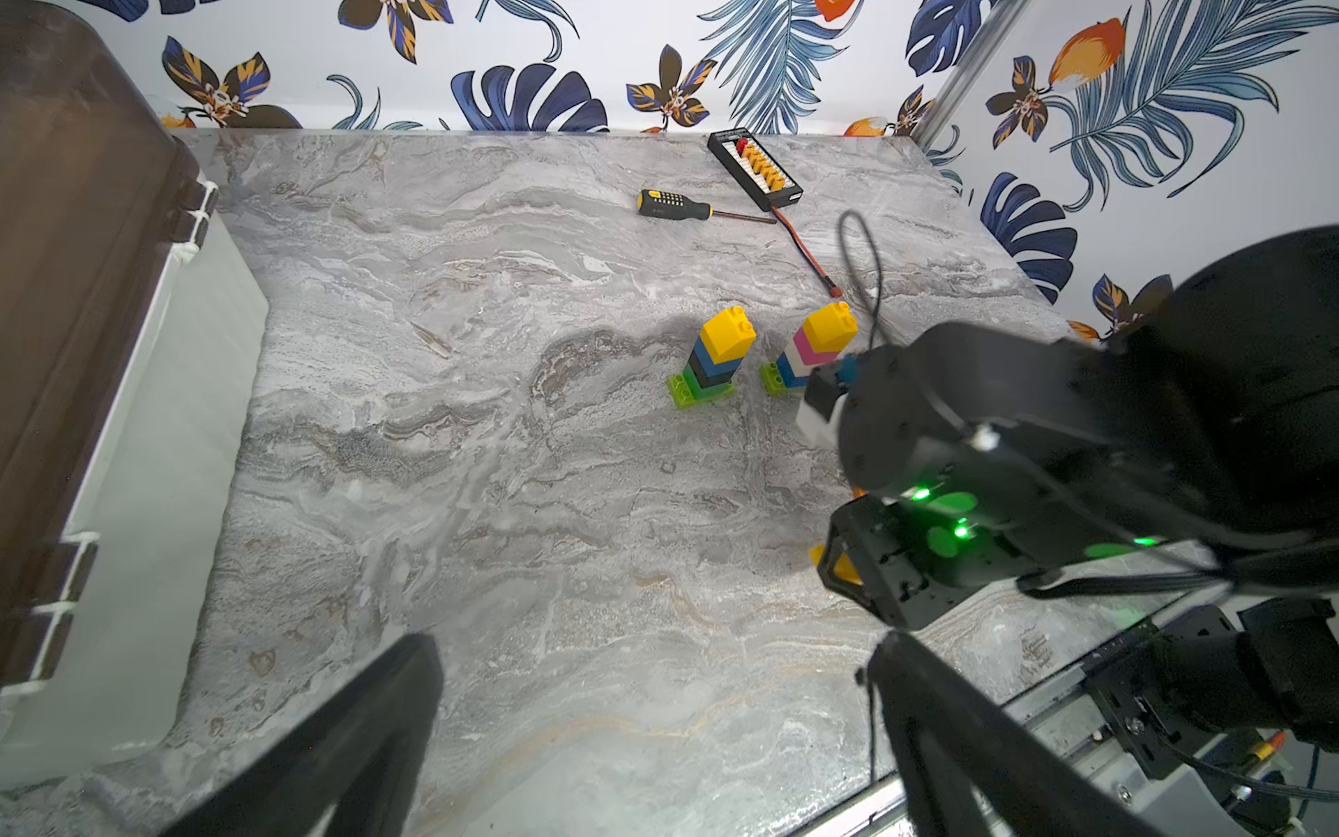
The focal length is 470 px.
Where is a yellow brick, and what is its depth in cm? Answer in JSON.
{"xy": [727, 333], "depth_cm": 39.3}
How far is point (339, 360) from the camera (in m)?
0.403
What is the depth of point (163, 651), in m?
0.258
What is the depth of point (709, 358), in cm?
40.9
